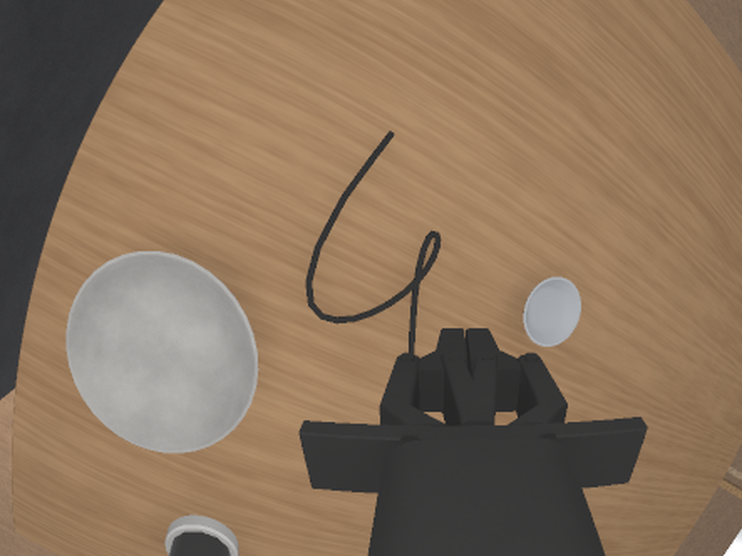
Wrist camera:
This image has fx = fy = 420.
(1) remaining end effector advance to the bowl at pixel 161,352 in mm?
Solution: 145 mm
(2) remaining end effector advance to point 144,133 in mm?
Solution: 178 mm
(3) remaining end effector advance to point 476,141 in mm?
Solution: 289 mm
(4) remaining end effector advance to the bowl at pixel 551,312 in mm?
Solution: 292 mm
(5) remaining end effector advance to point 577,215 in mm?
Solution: 325 mm
